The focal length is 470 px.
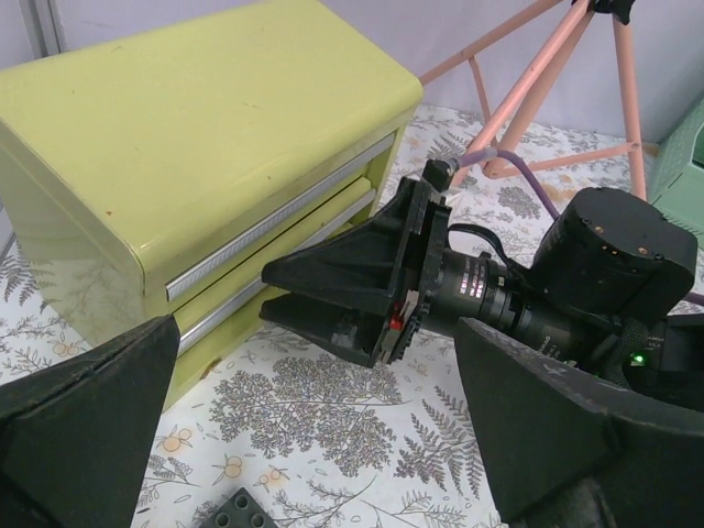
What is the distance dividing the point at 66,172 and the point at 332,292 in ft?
0.493

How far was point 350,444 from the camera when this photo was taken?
0.360 metres

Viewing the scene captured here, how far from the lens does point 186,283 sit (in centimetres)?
26.2

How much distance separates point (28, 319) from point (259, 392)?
0.641 feet

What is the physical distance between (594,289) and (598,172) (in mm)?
537

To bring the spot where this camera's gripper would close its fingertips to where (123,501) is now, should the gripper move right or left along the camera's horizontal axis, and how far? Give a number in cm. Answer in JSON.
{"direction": "left", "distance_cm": 4.2}

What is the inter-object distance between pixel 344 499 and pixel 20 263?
1.105 ft

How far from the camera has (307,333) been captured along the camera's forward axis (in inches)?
12.36

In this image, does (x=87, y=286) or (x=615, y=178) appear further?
(x=615, y=178)

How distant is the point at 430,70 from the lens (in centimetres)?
65.2

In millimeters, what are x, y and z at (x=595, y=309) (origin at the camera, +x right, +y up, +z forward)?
(135, -25, 270)

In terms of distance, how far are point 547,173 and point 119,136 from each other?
0.601 m

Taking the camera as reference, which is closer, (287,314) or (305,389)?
(287,314)

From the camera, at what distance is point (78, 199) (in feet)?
0.707

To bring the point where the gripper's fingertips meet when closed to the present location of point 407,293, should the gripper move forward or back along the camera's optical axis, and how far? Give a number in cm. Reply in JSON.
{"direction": "forward", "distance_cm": 14.1}

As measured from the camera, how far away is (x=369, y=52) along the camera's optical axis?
37.8 centimetres

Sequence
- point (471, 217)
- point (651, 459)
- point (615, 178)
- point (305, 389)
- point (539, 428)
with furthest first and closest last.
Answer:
1. point (615, 178)
2. point (471, 217)
3. point (305, 389)
4. point (539, 428)
5. point (651, 459)

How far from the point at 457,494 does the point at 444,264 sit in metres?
0.181

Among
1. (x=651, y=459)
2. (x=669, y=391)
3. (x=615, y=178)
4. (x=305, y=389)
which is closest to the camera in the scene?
(x=651, y=459)

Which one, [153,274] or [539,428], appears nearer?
[539,428]

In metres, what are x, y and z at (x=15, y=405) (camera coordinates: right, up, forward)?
(-0.055, -0.023, 0.073)

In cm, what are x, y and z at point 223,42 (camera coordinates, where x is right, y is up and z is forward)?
(-9.0, 15.5, 32.6)

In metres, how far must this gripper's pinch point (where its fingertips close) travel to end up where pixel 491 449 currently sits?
0.061

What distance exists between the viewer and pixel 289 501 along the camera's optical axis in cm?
32.3

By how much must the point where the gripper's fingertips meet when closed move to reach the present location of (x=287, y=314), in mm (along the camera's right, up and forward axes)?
(-32, -13, 169)

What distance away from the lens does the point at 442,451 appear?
0.375 meters

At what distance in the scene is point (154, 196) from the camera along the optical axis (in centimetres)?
22.9
